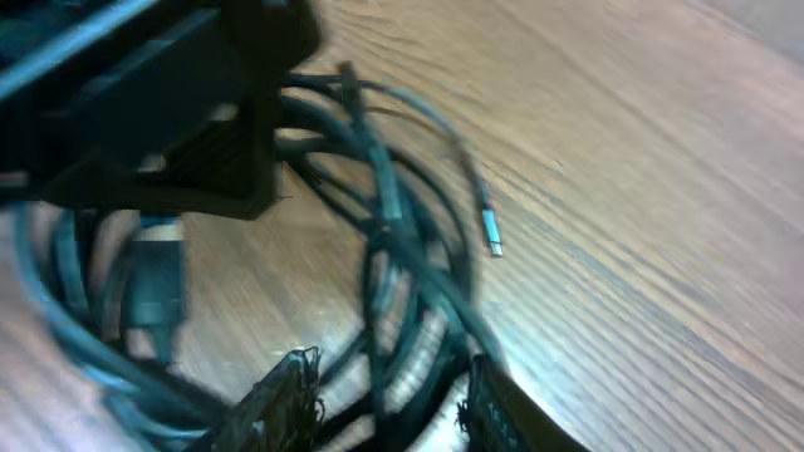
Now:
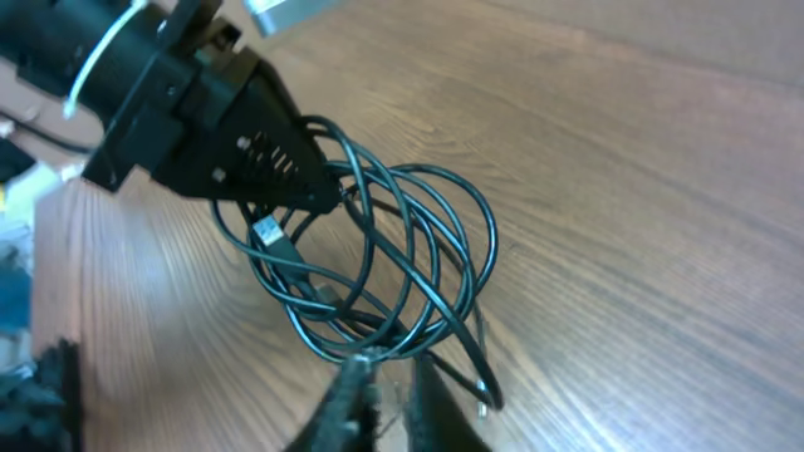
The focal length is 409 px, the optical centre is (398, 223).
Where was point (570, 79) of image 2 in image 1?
out of view
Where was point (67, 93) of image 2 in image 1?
moved
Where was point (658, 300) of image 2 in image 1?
[608, 243]
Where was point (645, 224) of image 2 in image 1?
[595, 148]
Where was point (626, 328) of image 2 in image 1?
[572, 275]
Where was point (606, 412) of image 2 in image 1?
[547, 380]
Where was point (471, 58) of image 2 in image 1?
out of view
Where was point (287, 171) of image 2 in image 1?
moved
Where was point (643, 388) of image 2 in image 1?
[589, 350]
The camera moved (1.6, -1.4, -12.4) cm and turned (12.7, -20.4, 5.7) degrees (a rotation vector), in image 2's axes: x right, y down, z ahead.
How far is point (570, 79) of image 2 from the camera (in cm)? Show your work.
In image 1: out of view, so can't triangulate
Estimated depth ≈ 49.7 cm
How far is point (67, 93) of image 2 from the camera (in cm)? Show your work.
In image 1: it moved, so can't triangulate
Estimated depth ≈ 16.3 cm
